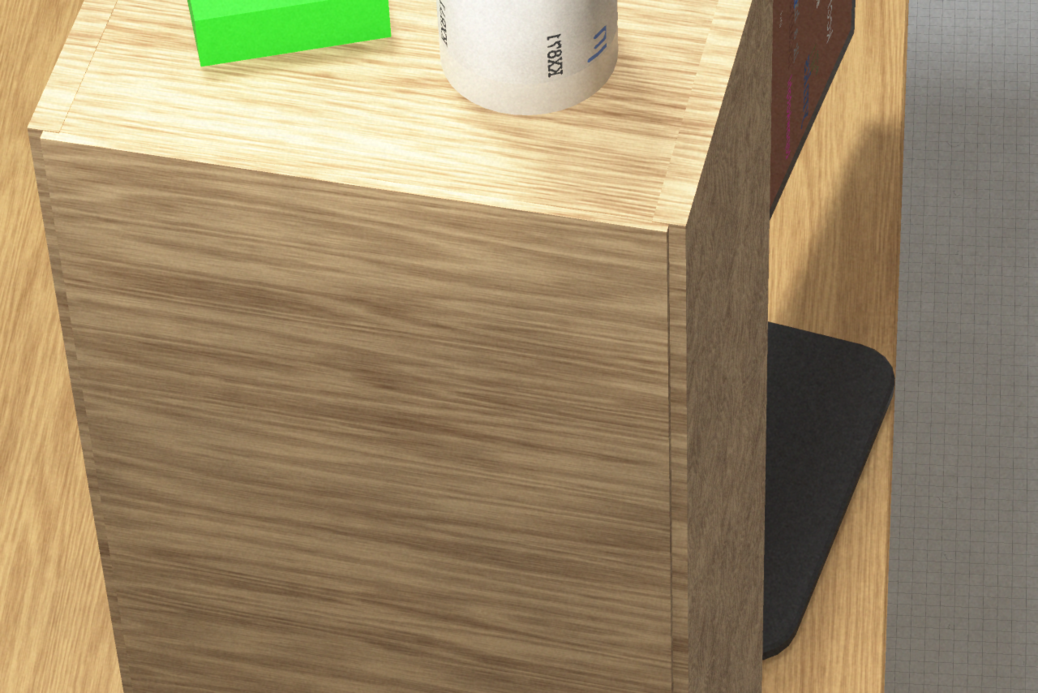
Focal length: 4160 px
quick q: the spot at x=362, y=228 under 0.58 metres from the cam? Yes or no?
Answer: No.
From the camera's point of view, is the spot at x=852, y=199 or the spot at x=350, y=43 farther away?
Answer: The spot at x=852, y=199.
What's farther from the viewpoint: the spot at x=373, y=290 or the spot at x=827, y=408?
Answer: The spot at x=827, y=408.
